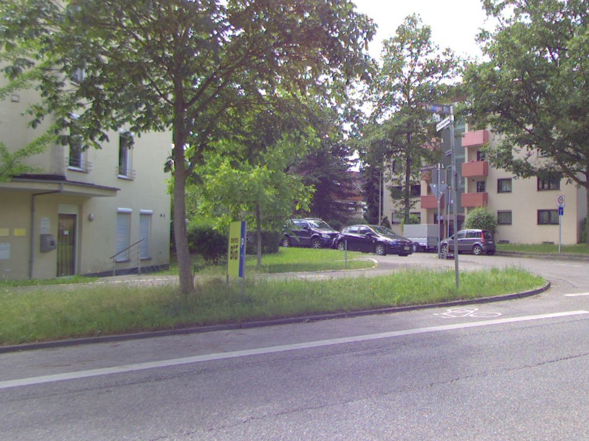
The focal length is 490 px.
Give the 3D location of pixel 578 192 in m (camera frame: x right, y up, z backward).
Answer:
(22.35, 2.10, -36.58)

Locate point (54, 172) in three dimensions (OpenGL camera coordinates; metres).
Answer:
(-7.10, 1.40, -15.70)

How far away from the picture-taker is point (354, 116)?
39.4m

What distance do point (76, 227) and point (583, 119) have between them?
24142mm

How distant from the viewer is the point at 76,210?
61.4 feet

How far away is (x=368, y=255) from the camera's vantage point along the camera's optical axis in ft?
61.0

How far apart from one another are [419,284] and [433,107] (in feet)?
12.4

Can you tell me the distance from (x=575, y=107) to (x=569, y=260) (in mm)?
10638

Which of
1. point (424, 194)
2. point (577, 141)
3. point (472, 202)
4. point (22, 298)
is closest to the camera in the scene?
point (22, 298)

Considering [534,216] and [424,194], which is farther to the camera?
[424,194]

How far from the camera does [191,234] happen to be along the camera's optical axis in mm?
21606

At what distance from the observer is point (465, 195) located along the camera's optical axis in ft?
142

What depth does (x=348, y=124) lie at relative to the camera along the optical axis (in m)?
43.3

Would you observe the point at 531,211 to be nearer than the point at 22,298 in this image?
No

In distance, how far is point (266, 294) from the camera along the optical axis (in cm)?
912

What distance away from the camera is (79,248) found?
1877 centimetres

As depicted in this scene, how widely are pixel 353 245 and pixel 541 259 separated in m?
8.41

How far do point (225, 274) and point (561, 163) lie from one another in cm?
2792

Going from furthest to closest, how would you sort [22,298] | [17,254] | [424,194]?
[424,194] → [17,254] → [22,298]

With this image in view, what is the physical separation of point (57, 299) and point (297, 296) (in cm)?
394

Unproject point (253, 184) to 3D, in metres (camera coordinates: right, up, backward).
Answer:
(-1.14, 0.99, -14.37)

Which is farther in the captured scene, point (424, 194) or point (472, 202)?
point (424, 194)

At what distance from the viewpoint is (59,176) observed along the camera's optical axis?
622 inches
